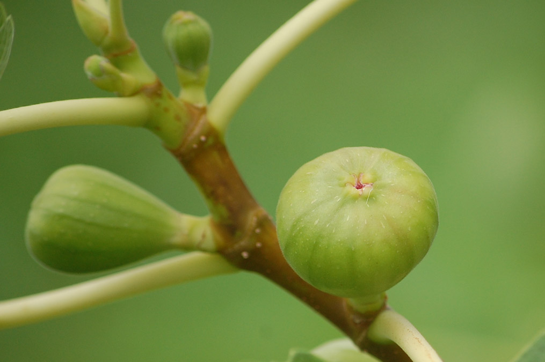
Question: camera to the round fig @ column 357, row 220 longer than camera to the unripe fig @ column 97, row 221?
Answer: No.

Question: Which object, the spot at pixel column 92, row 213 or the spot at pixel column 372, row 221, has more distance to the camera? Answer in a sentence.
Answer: Between the spot at pixel column 92, row 213 and the spot at pixel column 372, row 221, the object deeper in the scene is the spot at pixel column 92, row 213.

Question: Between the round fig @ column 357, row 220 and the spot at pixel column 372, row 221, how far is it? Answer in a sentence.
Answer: The Euclidean distance from the spot at pixel column 372, row 221 to the round fig @ column 357, row 220 measures 0.3 cm.

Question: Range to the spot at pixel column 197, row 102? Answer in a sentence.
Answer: From where the picture was taken, the spot at pixel column 197, row 102 is about 23.7 cm away.

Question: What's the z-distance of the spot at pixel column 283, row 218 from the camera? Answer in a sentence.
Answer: The spot at pixel column 283, row 218 lies at roughly 19.2 cm from the camera.

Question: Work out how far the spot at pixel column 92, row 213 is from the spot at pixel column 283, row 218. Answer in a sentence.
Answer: The direct distance between the spot at pixel column 92, row 213 and the spot at pixel column 283, row 218 works out to 5.7 cm.

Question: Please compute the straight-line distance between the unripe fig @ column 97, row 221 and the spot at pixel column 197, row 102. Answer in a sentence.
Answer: The Euclidean distance from the unripe fig @ column 97, row 221 to the spot at pixel column 197, row 102 measures 3.9 cm.

